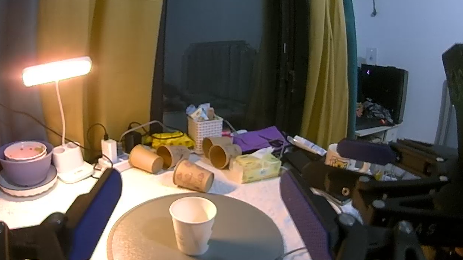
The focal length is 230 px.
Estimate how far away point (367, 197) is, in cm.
9.5
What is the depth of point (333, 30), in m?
1.125
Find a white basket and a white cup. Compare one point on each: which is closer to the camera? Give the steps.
White basket: at (199, 130), depth ≈ 74.9 cm
White cup: at (193, 214), depth ≈ 36.1 cm
Comparison: 36.1 < 74.9
Closer: white cup
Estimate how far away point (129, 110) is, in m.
0.680
